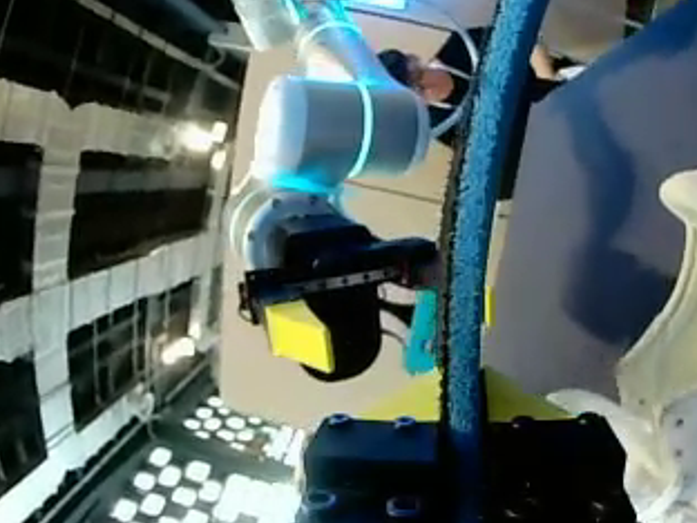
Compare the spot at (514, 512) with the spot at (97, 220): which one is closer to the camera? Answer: spot at (514, 512)
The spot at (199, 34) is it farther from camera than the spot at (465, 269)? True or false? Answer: true
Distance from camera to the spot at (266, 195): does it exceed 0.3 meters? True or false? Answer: true
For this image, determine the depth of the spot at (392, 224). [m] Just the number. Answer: 2.30
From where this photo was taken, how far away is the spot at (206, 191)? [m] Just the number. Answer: 7.13
